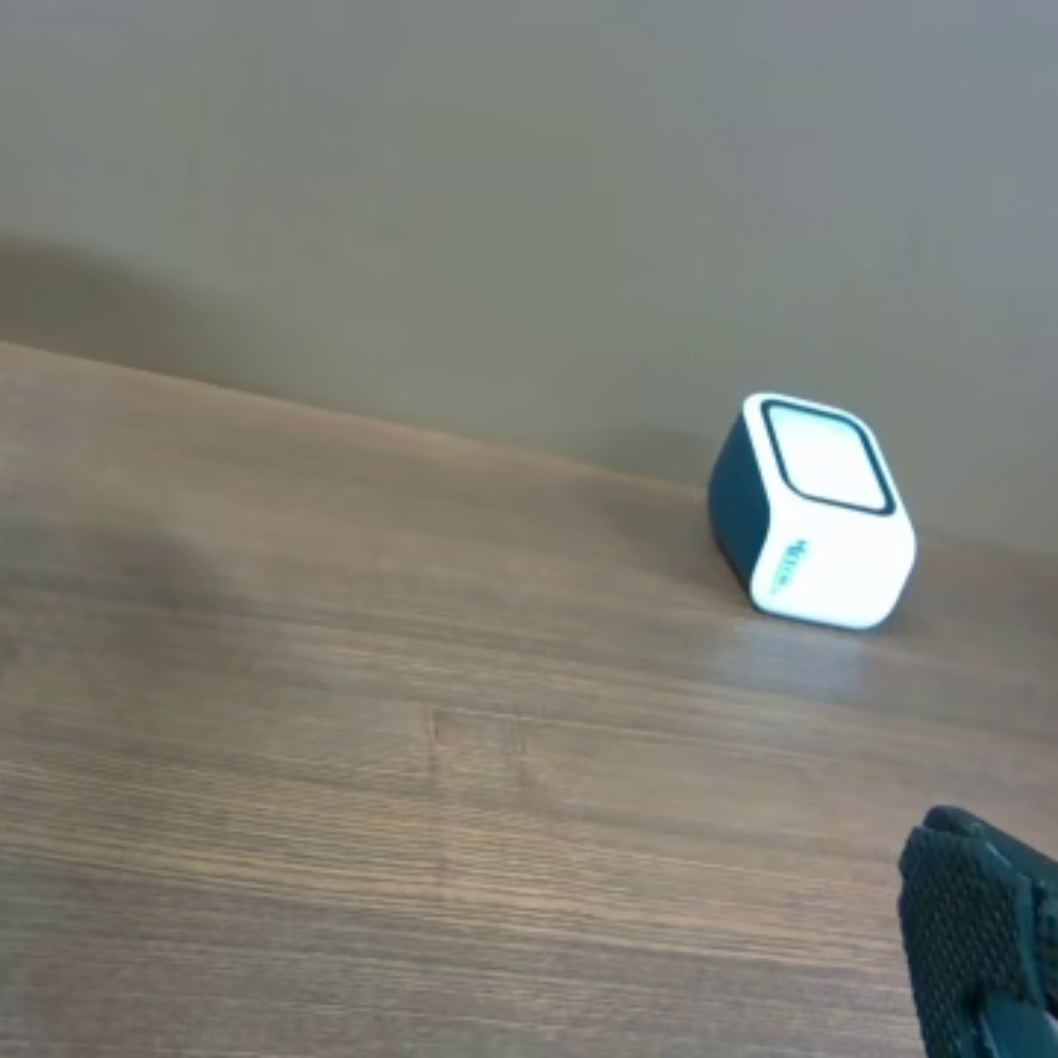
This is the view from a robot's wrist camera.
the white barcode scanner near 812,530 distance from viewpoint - 50.7 cm
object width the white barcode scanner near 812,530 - 11.9 cm
